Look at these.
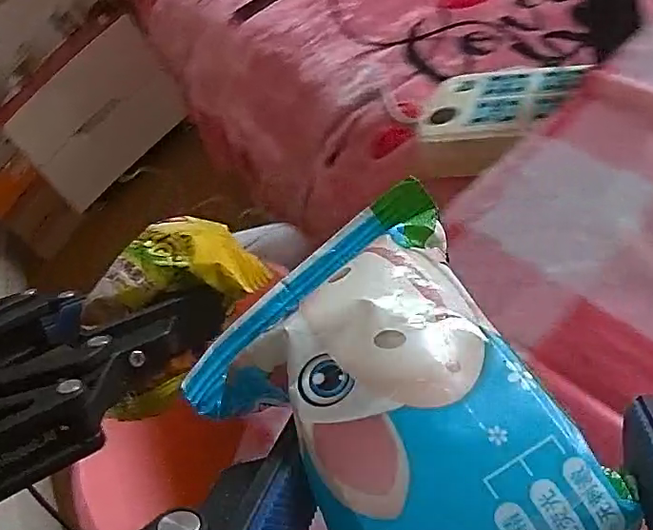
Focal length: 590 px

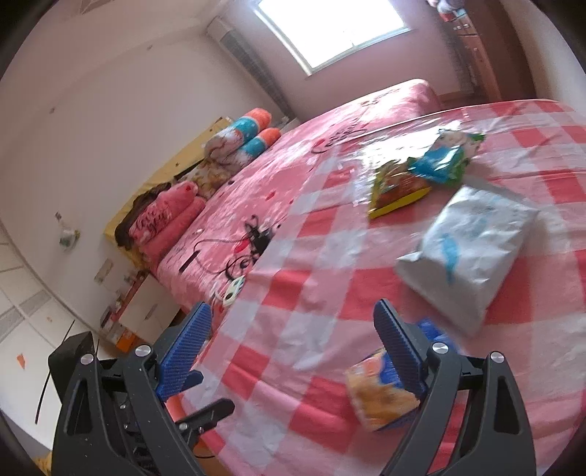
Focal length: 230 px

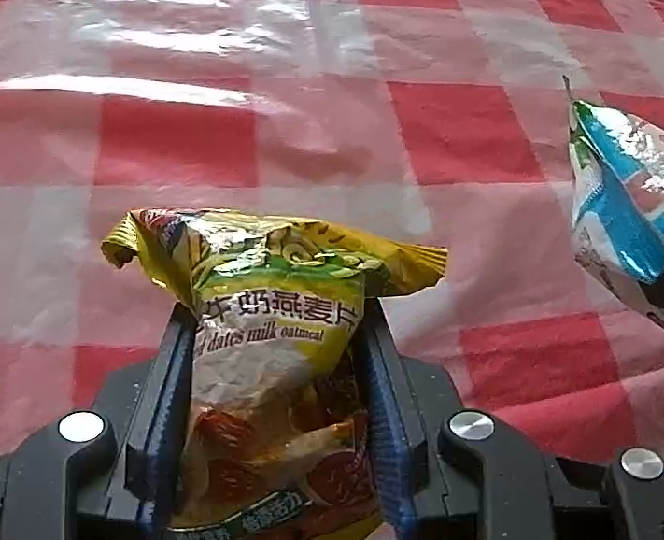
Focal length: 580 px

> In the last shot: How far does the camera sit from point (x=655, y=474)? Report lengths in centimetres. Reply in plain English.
The camera is separated from point (x=655, y=474) by 7.1 cm.
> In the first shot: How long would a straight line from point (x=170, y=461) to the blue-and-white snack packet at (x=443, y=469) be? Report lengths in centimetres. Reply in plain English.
The distance of point (x=170, y=461) from the blue-and-white snack packet at (x=443, y=469) is about 39.2 cm.
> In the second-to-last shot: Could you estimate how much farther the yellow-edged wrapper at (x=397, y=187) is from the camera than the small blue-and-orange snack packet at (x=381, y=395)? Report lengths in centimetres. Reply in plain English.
The yellow-edged wrapper at (x=397, y=187) is farther from the camera than the small blue-and-orange snack packet at (x=381, y=395) by 12.3 cm.
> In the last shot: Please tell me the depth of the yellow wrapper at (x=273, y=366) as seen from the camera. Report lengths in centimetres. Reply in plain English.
Judging by eye, the yellow wrapper at (x=273, y=366) is 9.4 cm from the camera.
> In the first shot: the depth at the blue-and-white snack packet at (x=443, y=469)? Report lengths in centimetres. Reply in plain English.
The blue-and-white snack packet at (x=443, y=469) lies at roughly 8.9 cm from the camera.
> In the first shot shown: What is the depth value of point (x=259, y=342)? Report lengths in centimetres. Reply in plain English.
Relative to the camera, point (x=259, y=342) sits at a depth of 11.3 cm.
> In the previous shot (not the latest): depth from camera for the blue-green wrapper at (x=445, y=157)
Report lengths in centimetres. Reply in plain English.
From the lens, the blue-green wrapper at (x=445, y=157) is about 20.4 cm away.
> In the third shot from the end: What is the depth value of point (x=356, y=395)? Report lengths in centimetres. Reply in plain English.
The z-distance from the camera to point (x=356, y=395) is 9.8 cm.
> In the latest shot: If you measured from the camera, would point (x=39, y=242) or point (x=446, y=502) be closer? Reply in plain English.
The nearer to the camera, of point (x=39, y=242) and point (x=446, y=502), is point (x=446, y=502).
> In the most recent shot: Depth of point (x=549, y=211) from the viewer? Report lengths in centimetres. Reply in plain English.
The distance from the camera to point (x=549, y=211) comes out to 20.7 cm.
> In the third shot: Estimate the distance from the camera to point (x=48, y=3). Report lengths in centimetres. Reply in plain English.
In camera coordinates, point (x=48, y=3) has a depth of 21.8 cm.
